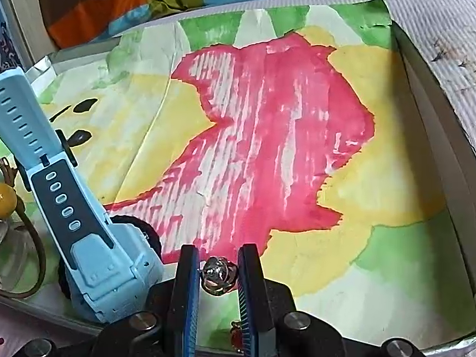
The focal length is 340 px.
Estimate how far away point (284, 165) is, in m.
0.188
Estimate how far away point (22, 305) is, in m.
0.139
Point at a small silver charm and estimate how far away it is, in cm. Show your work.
Position in the image: (216, 274)
Edge pixels: (219, 256), (219, 296)
Size in the image = 296 - 256 = 40 px
Physical size: about 1.4 cm
Depth = focal length * physical size / size in the image = 340 * 1.4 / 40 = 11.9 cm
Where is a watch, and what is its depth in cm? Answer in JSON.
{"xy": [76, 216], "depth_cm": 11.9}
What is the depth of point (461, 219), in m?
0.123
